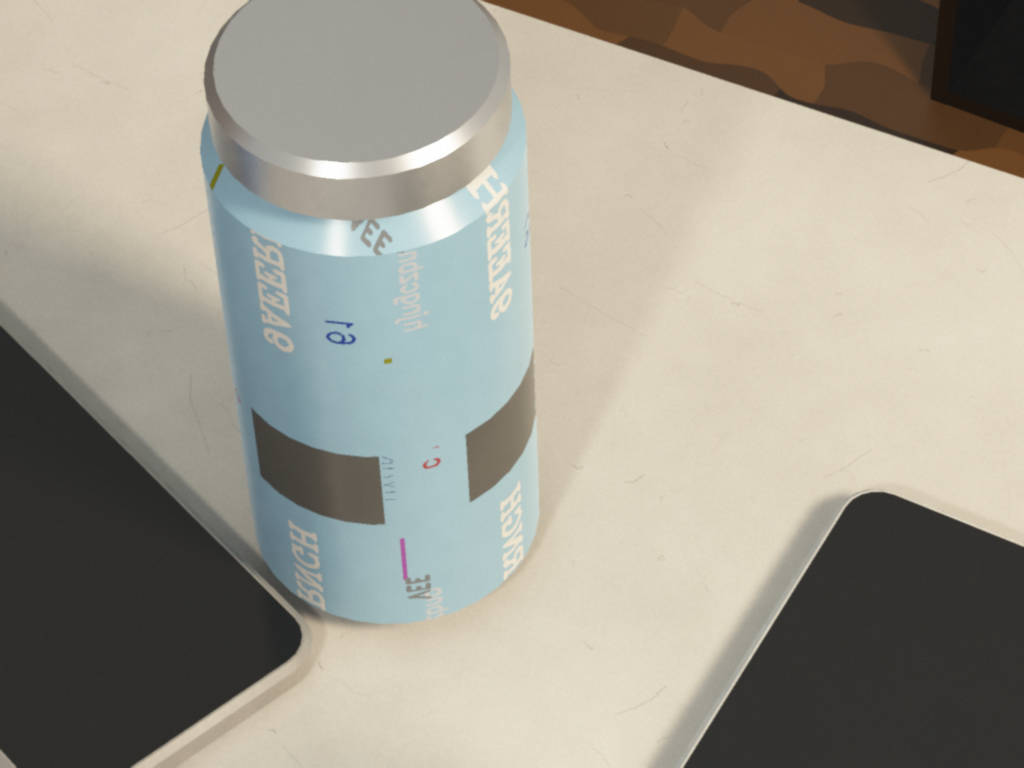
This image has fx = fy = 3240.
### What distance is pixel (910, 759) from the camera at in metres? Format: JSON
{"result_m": 0.656}

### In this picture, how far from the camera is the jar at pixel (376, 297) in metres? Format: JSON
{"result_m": 0.607}

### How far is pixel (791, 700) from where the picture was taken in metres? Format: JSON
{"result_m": 0.666}

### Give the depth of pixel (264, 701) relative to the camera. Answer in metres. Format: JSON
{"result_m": 0.676}

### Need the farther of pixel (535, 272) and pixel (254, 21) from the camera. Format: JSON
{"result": "pixel (535, 272)"}

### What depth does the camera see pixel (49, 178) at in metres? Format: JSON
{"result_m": 0.782}

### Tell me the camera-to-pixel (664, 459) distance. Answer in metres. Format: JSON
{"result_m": 0.719}

